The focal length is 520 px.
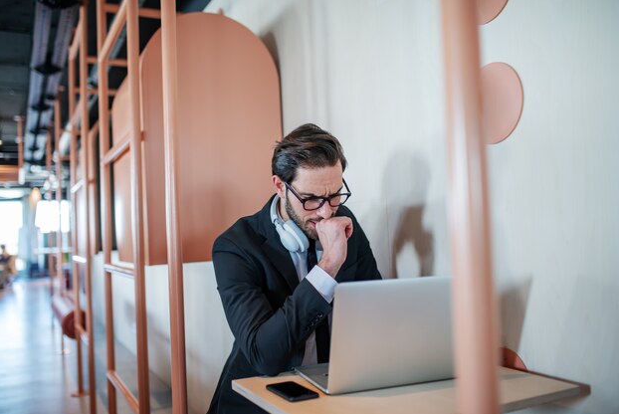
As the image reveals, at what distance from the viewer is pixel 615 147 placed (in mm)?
1144

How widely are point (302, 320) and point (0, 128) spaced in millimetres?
10820

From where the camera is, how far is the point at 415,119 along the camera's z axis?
5.67ft

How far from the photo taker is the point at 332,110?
221 centimetres

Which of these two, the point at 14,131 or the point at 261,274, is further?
the point at 14,131

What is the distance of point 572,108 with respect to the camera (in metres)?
1.23

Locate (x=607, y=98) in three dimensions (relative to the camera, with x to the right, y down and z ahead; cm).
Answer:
(66, -24, 116)

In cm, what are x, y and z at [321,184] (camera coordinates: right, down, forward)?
(4, -7, 165)

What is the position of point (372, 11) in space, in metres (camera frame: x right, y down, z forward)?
(0.23, -0.73, 1.93)

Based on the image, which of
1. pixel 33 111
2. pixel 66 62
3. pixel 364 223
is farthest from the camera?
pixel 33 111

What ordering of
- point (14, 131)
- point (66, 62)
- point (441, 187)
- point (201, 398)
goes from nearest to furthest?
point (441, 187) → point (201, 398) → point (66, 62) → point (14, 131)

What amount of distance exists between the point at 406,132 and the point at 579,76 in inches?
25.1

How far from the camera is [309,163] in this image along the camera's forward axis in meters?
1.65

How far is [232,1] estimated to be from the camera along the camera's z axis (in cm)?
318

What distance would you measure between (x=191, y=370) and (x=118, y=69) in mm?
3589

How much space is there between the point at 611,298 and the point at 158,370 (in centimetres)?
391

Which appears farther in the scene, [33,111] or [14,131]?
[14,131]

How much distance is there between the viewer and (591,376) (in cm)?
122

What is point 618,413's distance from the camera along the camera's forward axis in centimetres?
116

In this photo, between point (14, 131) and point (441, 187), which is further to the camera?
point (14, 131)

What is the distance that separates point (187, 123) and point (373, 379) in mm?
1584

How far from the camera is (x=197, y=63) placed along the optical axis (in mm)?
2404

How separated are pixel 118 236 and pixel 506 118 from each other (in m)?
2.21
